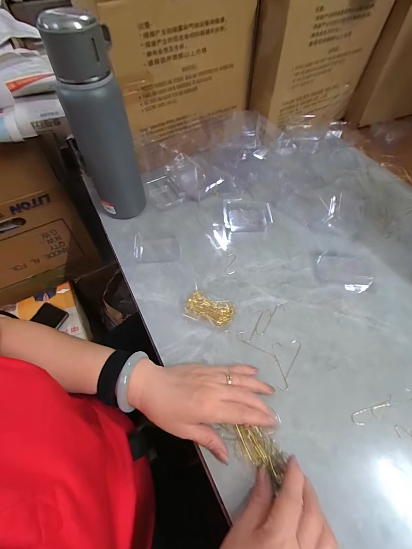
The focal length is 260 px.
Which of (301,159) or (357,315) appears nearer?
(357,315)

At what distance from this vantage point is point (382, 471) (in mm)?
285

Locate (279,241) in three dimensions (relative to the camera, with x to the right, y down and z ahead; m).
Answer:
(0.133, -0.059, 0.473)

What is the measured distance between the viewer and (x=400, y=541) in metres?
0.259

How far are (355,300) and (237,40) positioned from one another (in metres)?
0.505

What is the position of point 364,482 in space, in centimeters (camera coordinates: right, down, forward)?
(16.9, 22.3, 28.1)

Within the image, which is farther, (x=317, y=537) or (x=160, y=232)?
(x=160, y=232)

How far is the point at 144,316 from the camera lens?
15.50 inches

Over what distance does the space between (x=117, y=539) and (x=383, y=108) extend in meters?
0.969

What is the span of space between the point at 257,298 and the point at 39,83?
49.8 cm

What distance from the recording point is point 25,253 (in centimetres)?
67.5

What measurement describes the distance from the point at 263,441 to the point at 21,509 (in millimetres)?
227

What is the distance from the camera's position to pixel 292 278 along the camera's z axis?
1.407 ft

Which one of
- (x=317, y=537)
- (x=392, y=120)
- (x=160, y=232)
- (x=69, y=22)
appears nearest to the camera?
(x=317, y=537)

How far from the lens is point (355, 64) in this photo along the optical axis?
1.925 feet

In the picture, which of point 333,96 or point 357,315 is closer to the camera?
point 357,315

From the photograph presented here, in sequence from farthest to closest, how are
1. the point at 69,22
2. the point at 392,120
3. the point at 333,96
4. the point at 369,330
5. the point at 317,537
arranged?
the point at 392,120 > the point at 333,96 > the point at 369,330 > the point at 69,22 > the point at 317,537

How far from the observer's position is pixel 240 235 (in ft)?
1.597

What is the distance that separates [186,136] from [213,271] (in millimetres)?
329

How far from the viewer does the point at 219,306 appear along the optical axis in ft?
1.289

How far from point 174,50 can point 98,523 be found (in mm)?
644

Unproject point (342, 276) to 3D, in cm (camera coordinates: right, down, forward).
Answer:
(22.1, 0.4, 42.6)

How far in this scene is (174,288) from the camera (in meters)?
0.419
